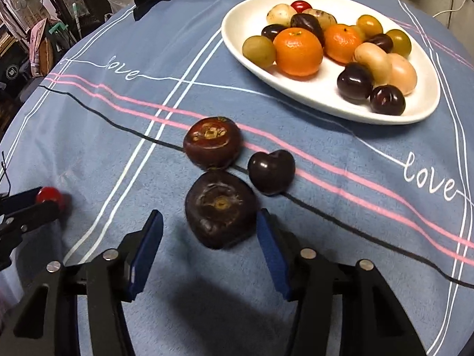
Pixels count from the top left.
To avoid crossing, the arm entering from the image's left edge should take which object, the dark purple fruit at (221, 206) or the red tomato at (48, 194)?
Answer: the red tomato
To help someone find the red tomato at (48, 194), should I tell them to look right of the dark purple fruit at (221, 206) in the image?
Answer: no
